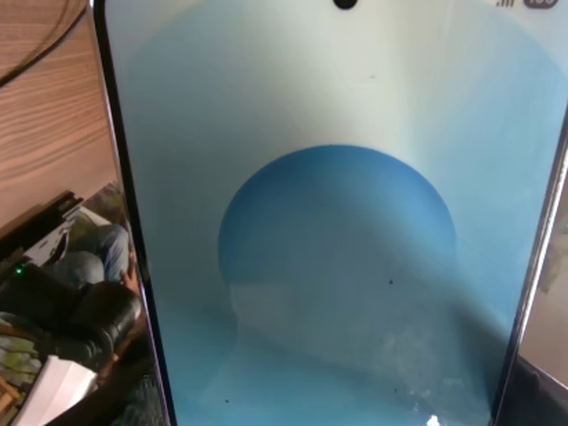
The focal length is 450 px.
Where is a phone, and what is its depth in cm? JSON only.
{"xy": [346, 102], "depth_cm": 6.4}
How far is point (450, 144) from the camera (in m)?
0.067
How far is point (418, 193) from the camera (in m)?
0.070
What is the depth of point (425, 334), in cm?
7.8
